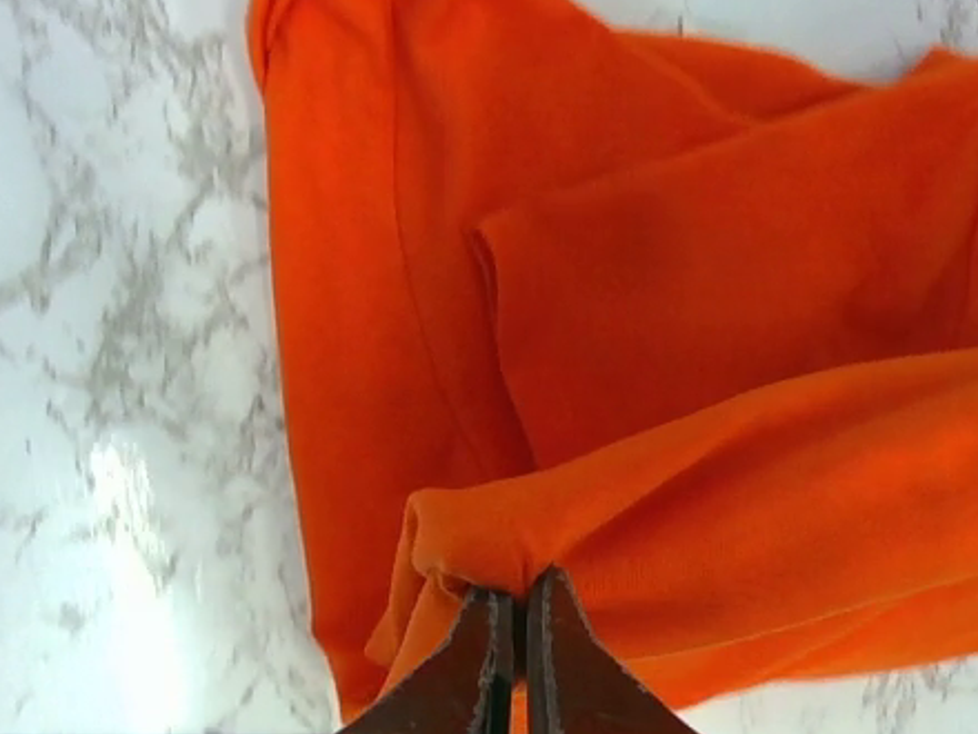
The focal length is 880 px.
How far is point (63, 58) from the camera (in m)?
0.236
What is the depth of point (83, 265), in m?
0.242
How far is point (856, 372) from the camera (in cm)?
18.4
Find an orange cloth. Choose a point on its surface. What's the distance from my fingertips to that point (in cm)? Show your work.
Where the fingertips would meet: at (522, 590), depth: about 14.9 cm
Orange cloth: at (661, 316), depth: about 27.1 cm
Forward = object depth - fingertip depth = 27.1 - 14.9 = 12.2 cm
Right of the fingertips: about 4.1 cm
Down from the fingertips: about -6.9 cm
Straight-line distance = sqrt(forward^2 + right^2 + down^2) = sqrt(12.2^2 + 4.1^2 + (-6.9)^2) = 14.6 cm
